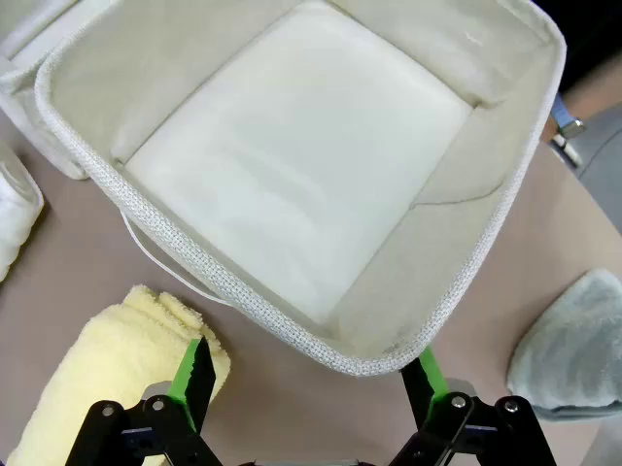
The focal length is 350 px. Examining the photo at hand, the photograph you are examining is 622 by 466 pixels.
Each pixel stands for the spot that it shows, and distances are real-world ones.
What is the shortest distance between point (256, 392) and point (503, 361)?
0.702 feet

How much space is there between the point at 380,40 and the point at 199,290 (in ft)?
0.91

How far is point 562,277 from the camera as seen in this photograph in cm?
29.7

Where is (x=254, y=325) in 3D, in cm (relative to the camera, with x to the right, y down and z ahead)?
(-4.1, 6.0, 24.3)

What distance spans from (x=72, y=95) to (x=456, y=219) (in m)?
0.22

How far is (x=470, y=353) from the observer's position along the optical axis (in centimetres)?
26.6

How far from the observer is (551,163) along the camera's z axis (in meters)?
0.32

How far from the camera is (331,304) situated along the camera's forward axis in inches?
9.98

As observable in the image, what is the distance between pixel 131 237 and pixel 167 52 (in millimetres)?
135

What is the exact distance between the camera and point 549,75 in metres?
0.17

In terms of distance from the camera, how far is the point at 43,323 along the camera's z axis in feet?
0.70

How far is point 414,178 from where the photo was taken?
0.924ft

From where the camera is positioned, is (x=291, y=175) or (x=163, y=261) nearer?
(x=163, y=261)

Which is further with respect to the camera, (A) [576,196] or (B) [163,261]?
(A) [576,196]

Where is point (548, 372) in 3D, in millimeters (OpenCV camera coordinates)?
(182, 101, 214)

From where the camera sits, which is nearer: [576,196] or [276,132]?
[276,132]

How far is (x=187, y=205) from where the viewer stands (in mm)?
249

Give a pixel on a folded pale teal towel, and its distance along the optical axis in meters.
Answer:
(573, 340), 0.203 meters
